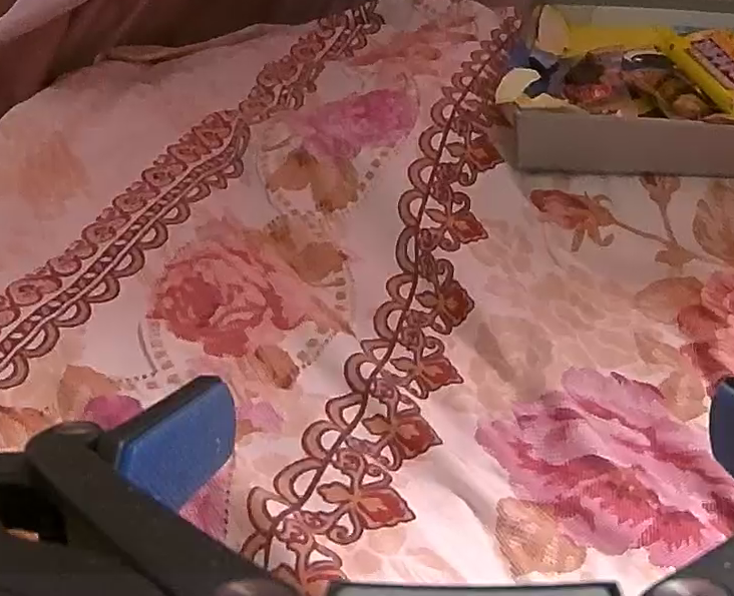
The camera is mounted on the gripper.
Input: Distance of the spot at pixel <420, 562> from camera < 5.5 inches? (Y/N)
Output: N
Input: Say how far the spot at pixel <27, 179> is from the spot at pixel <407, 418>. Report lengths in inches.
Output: 11.8 inches
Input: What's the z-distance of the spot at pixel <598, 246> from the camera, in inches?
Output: 15.0 inches
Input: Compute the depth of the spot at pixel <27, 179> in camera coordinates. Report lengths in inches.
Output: 17.3 inches
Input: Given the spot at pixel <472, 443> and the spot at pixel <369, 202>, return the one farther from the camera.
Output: the spot at pixel <369, 202>
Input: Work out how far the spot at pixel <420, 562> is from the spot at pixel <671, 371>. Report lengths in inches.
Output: 6.4 inches
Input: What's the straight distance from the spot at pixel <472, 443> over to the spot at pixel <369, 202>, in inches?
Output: 6.7 inches
